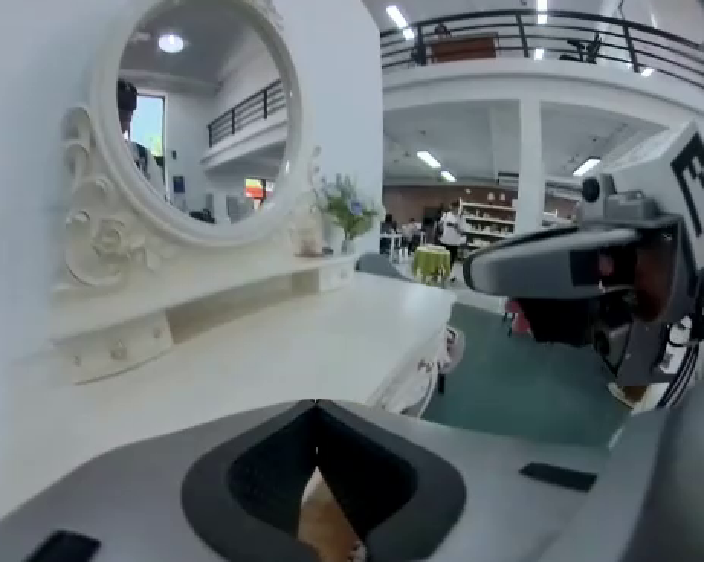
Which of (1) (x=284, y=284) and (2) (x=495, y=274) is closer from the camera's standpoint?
(2) (x=495, y=274)

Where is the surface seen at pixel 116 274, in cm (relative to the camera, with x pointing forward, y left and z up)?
(29.6, 42.8, 1.7)

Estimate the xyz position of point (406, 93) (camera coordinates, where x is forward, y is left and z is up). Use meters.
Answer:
(2.612, -0.800, 2.475)

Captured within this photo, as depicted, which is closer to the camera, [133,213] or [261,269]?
[133,213]

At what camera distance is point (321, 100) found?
0.654 meters

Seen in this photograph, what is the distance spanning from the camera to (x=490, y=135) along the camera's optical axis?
3154 millimetres

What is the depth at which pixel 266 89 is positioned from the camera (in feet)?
1.683

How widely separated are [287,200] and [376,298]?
0.376 metres

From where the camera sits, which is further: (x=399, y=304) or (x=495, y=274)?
(x=399, y=304)

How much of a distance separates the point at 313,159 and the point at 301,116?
0.438ft

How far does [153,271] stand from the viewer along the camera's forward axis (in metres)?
0.356

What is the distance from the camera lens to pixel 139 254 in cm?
32.8

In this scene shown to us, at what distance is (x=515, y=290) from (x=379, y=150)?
43.81 inches

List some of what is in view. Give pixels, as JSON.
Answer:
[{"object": "drawer", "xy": [118, 352]}]

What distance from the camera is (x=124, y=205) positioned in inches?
11.30

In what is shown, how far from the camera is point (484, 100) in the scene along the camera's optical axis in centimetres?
218.3

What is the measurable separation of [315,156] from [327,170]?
0.071 m

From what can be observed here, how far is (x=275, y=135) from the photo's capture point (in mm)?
580
